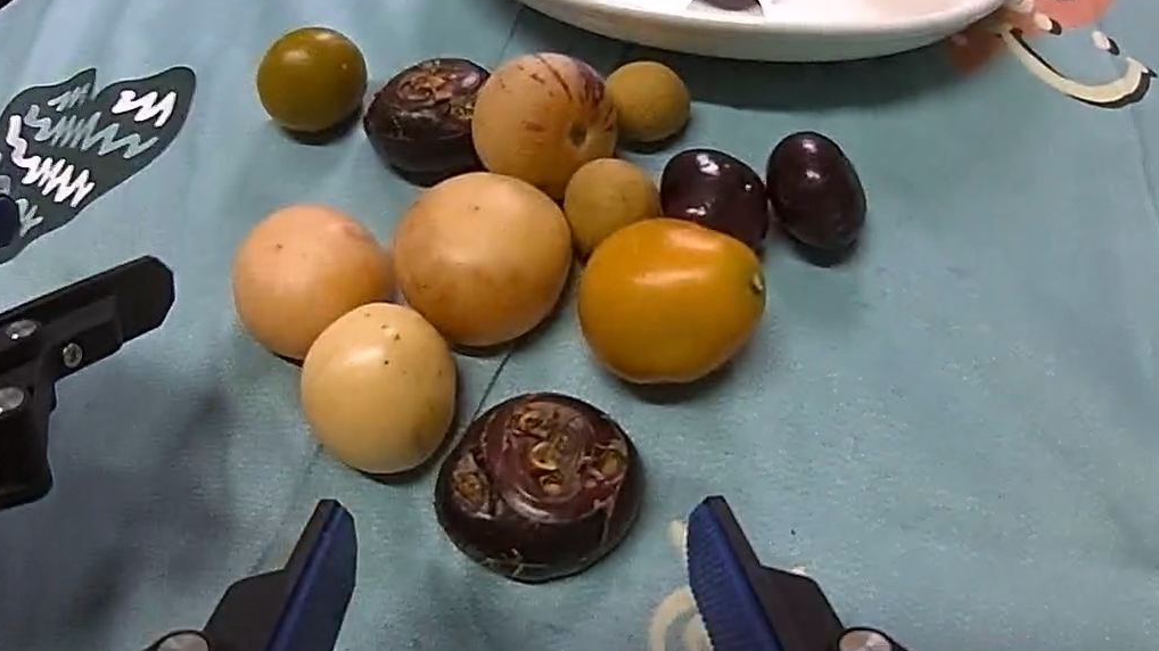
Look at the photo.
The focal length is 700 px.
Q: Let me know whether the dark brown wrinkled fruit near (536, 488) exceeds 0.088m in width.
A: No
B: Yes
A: A
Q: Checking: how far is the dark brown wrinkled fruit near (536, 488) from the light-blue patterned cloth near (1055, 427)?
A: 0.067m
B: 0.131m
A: B
